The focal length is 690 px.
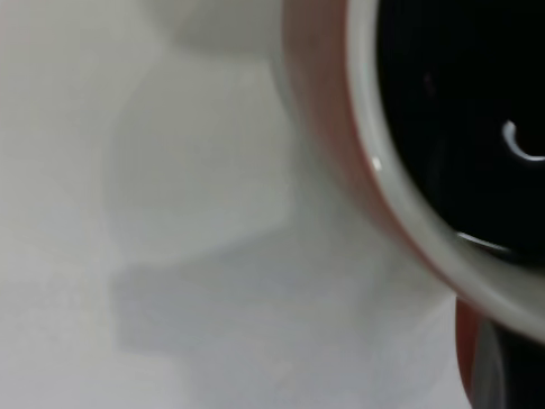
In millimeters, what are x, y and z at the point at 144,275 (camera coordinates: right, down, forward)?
(-35, 20, 190)

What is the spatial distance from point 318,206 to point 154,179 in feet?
0.146

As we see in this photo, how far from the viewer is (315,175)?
0.184m

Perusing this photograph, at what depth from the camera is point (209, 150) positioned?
0.600ft

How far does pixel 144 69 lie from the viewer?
0.179 m

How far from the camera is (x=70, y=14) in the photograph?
0.176 m

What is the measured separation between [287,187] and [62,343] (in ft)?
0.250

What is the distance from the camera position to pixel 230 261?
0.189 m

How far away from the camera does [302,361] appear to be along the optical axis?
19.5 centimetres

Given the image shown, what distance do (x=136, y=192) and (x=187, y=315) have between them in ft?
0.121

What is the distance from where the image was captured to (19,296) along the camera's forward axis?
0.631 feet

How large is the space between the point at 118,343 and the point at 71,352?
13 millimetres

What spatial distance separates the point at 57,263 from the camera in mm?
190

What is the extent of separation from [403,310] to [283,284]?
34mm

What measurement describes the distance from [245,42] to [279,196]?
0.135 ft

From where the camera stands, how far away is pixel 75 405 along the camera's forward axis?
199 mm

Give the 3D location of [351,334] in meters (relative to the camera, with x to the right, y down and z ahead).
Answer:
(0.022, 0.037, 0.193)

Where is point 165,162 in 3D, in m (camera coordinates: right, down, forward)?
(-0.028, -0.011, 0.184)
